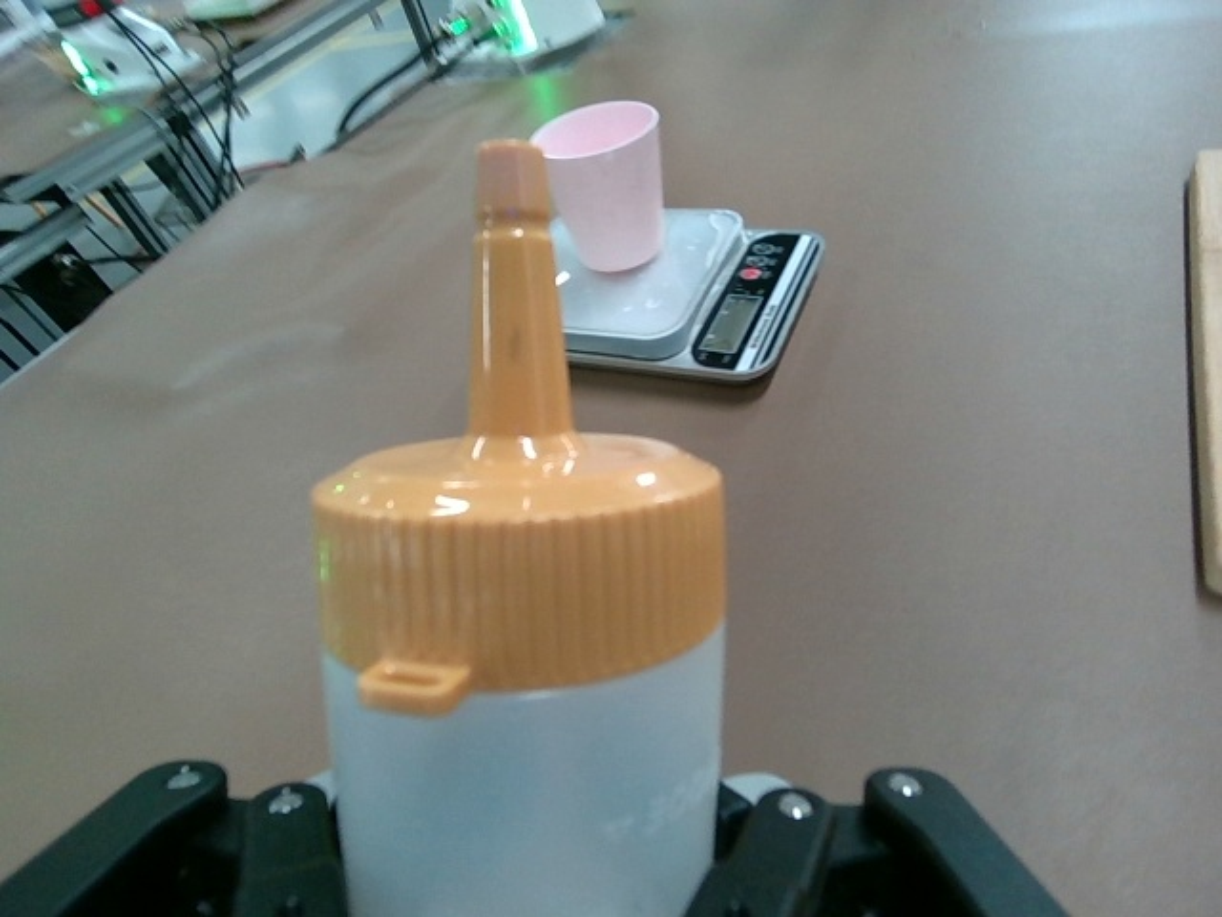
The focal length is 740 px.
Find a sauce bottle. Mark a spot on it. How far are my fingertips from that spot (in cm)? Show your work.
Where the fingertips would meet: pixel (567, 731), depth ≈ 16.4 cm
Sauce bottle: pixel (518, 667), depth ≈ 7.7 cm
Ahead = object depth − fingertip depth = 7.7 − 16.4 = -8.7 cm
Right of the fingertips ≈ 0.1 cm
Down from the fingertips ≈ -3.8 cm
Distance = √(ahead² + right² + down²) = √((-8.7)² + 0.1² + (-3.8)²) = 9.5 cm
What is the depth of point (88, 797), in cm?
34.5
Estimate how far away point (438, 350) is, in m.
0.533
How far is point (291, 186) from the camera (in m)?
0.826
